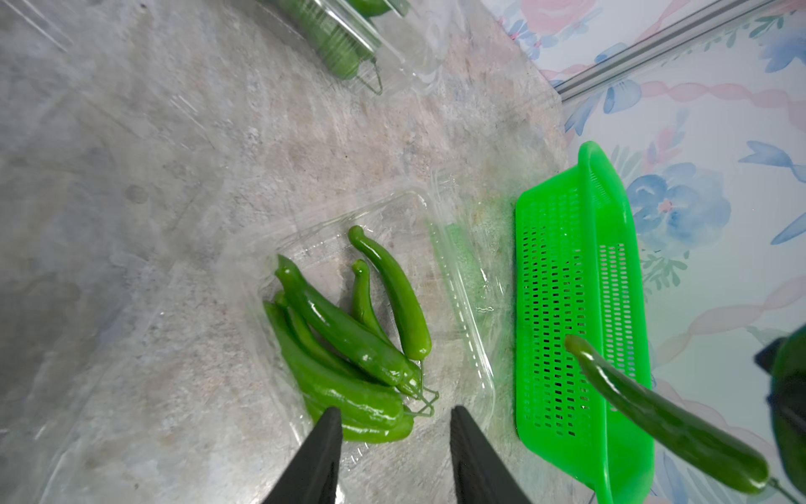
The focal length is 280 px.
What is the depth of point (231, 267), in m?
0.152
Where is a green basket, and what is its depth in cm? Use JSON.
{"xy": [580, 286], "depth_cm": 28.6}
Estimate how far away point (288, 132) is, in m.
0.181
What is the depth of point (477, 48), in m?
0.368
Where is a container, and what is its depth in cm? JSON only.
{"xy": [401, 471], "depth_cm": 21.4}
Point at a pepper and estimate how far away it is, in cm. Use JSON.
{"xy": [409, 319], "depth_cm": 20.3}
